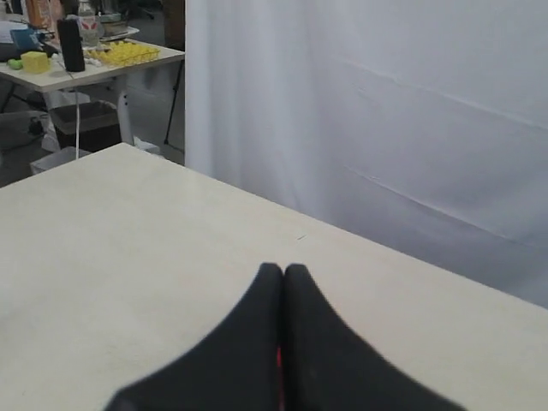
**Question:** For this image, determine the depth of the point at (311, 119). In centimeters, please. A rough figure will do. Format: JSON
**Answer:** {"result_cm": 107}

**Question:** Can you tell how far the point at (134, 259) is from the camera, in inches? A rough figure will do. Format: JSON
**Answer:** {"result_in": 28}

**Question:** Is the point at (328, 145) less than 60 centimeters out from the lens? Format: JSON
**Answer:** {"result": false}

